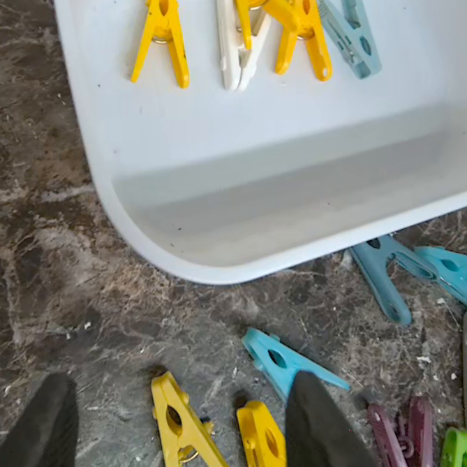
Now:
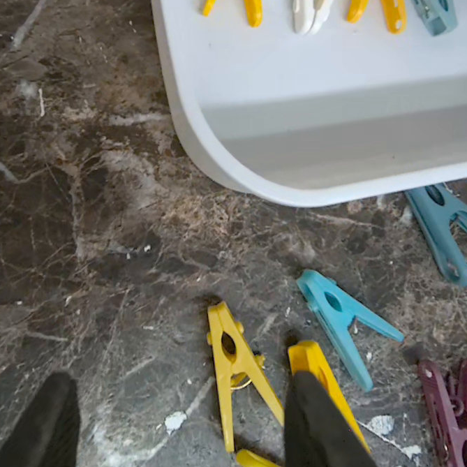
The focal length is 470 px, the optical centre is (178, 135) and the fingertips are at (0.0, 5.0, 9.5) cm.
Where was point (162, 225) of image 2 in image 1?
[102, 299]
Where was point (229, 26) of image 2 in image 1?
[158, 90]
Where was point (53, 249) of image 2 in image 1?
out of view
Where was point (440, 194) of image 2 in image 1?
[376, 237]
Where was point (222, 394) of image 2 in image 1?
out of view
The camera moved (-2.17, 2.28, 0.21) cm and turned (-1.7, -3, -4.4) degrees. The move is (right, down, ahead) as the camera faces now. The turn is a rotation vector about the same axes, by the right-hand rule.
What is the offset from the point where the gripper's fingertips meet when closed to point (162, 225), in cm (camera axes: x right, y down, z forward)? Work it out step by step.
Same point in image 1: (102, 299)
Lens distortion: small, but non-square pixels can throw off triangulation
Estimated depth ~ 21.8 cm
Right of the camera ~ -0.7 cm
Down from the camera ~ 3.9 cm
From the fingertips = (right, down, depth) - fingertips = (-0.7, 3.9, 21.8) - (0.0, 5.0, 9.5) = (-0.7, -1.1, 12.3) cm
Between the fingers? no
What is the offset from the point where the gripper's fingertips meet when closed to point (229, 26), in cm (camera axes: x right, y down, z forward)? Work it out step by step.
Same point in image 1: (158, 90)
Lens distortion: small, but non-square pixels can throw off triangulation
Estimated depth ~ 24.2 cm
Right of the camera ~ 2.6 cm
Down from the camera ~ -5.2 cm
From the fingertips = (right, down, depth) - fingertips = (2.6, -5.2, 24.2) - (0.0, 5.0, 9.5) = (2.6, -10.2, 14.7) cm
Between the fingers? no
